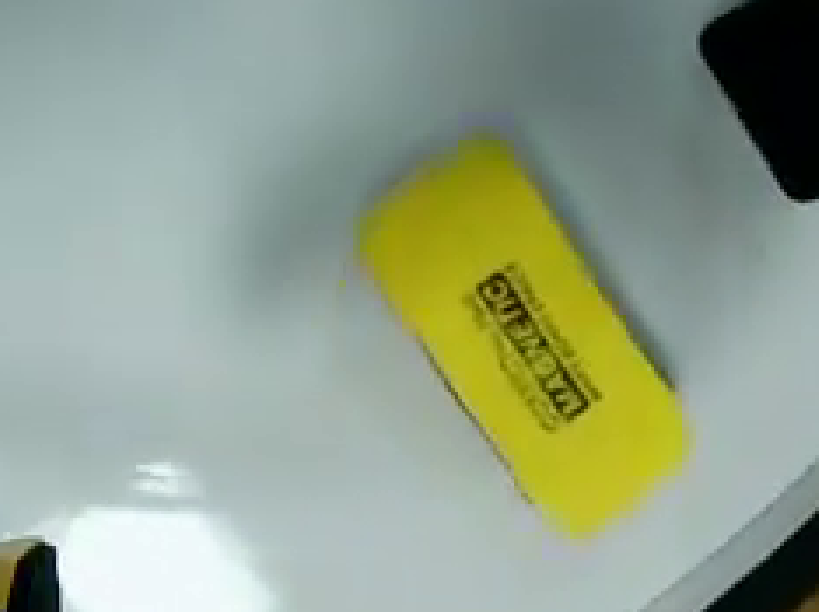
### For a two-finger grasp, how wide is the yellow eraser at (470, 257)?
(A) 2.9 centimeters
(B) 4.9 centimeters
(B) 4.9 centimeters

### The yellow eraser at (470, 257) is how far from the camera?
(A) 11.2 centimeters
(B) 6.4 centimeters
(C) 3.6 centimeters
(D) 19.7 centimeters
(D) 19.7 centimeters

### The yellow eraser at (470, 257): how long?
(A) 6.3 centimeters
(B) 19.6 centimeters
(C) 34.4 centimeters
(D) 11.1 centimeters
(D) 11.1 centimeters

